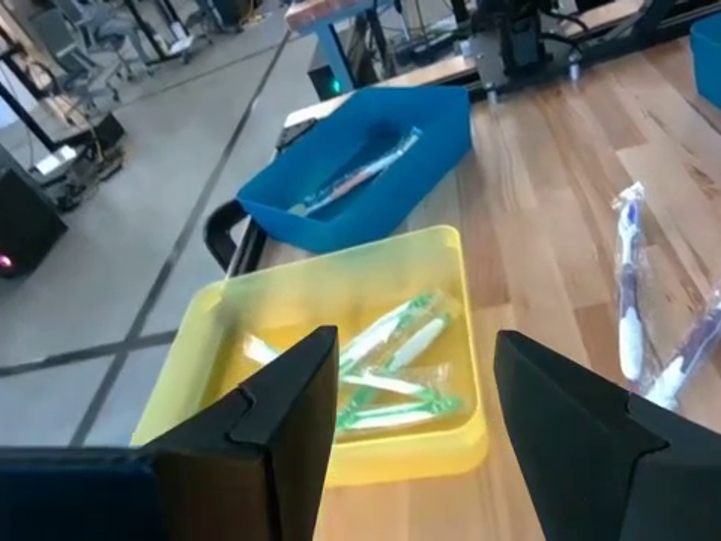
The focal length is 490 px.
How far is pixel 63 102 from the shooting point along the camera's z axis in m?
4.558

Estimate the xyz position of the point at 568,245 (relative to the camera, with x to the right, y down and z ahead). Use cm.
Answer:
(18.3, -2.2, 42.2)

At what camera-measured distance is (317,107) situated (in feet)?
2.851

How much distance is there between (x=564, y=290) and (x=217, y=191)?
8.962 ft

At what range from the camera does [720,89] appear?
1.508 ft

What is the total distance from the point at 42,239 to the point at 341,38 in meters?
2.472

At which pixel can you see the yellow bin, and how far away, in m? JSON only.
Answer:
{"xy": [202, 353], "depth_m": 0.450}

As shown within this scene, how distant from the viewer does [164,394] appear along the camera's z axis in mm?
395

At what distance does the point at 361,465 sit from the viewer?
0.313 m

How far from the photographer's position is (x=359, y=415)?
35.9 cm

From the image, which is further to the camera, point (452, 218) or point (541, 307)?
point (452, 218)

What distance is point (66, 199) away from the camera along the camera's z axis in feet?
11.620

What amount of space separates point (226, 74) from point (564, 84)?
460.3 centimetres

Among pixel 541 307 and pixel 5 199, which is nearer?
pixel 541 307

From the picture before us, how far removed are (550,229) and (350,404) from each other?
0.242 m

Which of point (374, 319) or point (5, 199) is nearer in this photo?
point (374, 319)

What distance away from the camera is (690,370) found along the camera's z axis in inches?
11.93

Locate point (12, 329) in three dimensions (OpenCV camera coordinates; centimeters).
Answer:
(-183.0, 31.3, 259.1)
